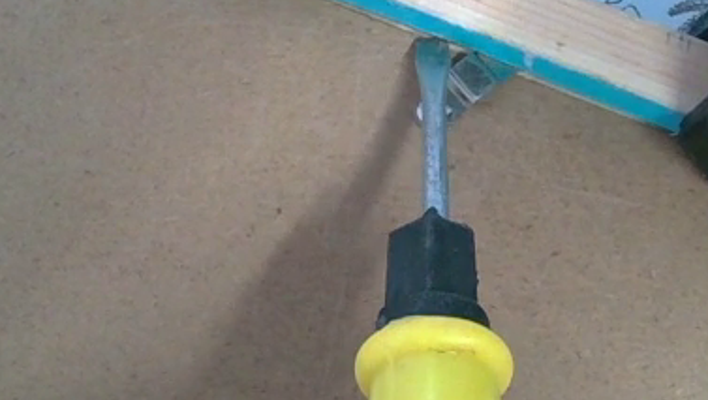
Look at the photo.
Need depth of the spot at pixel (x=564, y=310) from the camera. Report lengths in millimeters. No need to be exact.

134 mm

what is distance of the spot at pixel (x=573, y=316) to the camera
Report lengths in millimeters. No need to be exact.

134 mm

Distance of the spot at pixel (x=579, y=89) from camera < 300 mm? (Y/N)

Y

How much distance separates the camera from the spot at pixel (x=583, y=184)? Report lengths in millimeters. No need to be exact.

140 mm

